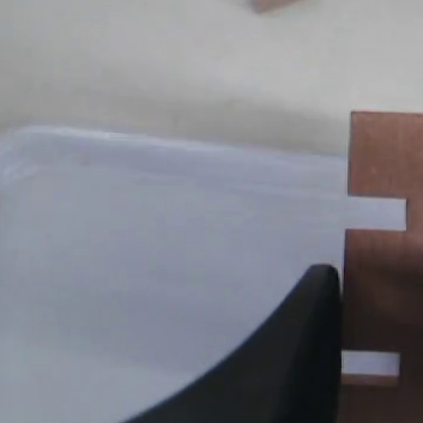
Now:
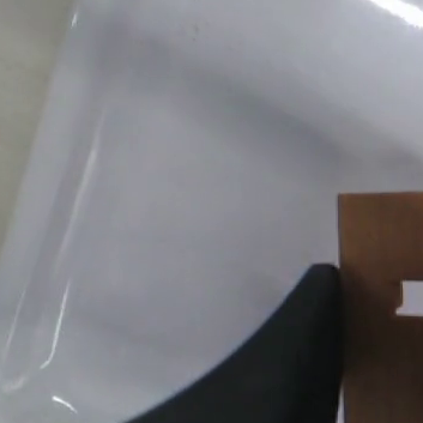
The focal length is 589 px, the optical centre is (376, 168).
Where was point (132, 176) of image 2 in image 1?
out of view
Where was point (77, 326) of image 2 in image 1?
out of view
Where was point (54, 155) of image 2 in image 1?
out of view
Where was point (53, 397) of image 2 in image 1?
out of view
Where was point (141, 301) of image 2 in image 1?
out of view
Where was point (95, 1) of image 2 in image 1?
out of view
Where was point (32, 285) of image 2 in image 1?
out of view
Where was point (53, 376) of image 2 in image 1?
out of view
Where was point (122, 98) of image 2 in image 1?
out of view
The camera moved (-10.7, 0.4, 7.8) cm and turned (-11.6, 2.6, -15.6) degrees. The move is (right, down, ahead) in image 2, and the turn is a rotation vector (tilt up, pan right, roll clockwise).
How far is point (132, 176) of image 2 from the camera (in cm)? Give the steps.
Same point in image 1: out of view, so can't triangulate
Estimated depth ~ 13.9 cm
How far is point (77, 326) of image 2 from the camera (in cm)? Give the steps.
Same point in image 1: out of view, so can't triangulate
Estimated depth ~ 14.7 cm
